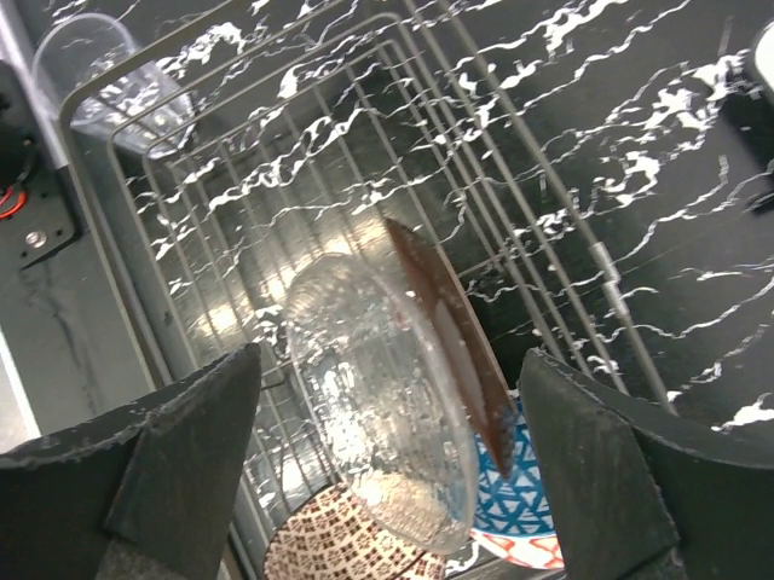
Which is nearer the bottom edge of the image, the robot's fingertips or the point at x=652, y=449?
The point at x=652, y=449 is closer to the bottom edge than the robot's fingertips.
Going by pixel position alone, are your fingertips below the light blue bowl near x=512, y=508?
No.
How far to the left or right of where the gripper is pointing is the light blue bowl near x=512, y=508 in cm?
About 6.1cm right.
